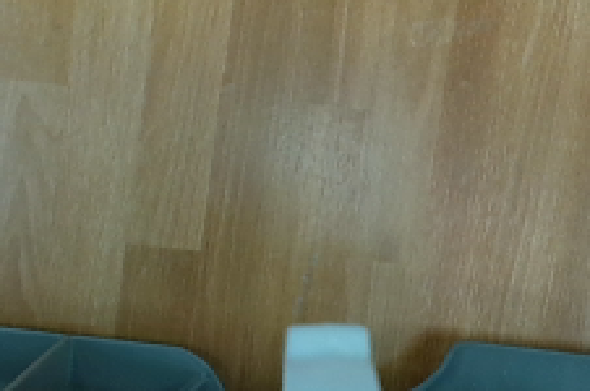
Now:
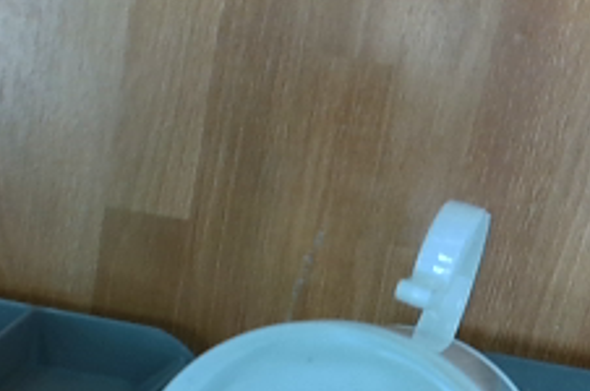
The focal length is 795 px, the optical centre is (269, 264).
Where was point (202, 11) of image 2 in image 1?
[205, 74]
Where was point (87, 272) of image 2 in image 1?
[111, 304]
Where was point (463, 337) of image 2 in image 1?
[443, 337]
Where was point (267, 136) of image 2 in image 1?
[265, 174]
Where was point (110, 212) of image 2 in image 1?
[131, 248]
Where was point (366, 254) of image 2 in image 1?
[355, 270]
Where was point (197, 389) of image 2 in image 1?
moved
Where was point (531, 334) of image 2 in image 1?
[499, 331]
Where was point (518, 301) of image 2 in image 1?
[485, 302]
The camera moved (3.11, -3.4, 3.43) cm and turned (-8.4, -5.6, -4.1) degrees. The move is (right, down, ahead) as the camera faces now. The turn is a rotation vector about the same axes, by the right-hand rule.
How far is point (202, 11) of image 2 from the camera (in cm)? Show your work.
Same point in image 1: (205, 74)
Lens distortion: small
Without the rotation = (205, 74) rotated by (8.4, 5.6, 4.1) degrees = (300, -56)
Disparity in x = 300 - 202 = 98 px
Pixels from centre = 300 - 269 = 31 px
Depth = (focal length * move right - pixels from centre * move ahead) / disparity = (795 * 3.11 - 31 * 3.43) / 98 = (2472.45 - 106.33) / 98 = 2366.12 / 98 = 24.1 cm
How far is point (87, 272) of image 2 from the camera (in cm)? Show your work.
Same point in image 1: (111, 304)
Lens distortion: small
Without the rotation = (111, 304) rotated by (8.4, 5.6, 4.1) degrees = (192, 179)
Disparity in x = 192 - 87 = 105 px
Pixels from centre = 192 - 269 = -77 px
Depth = (focal length * move right - pixels from centre * move ahead) / disparity = (795 * 3.11 - (-77) * 3.43) / 105 = (2472.45 - (-264.11)) / 105 = 2736.56 / 105 = 26.1 cm
